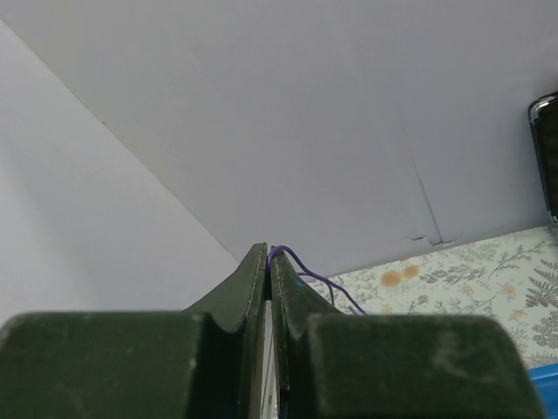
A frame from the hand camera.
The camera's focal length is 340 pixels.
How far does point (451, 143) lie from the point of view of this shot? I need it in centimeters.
About 52.4cm from the camera.
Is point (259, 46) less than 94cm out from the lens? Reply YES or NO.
YES
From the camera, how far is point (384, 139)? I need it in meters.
Roughly 0.532m from the viewpoint.
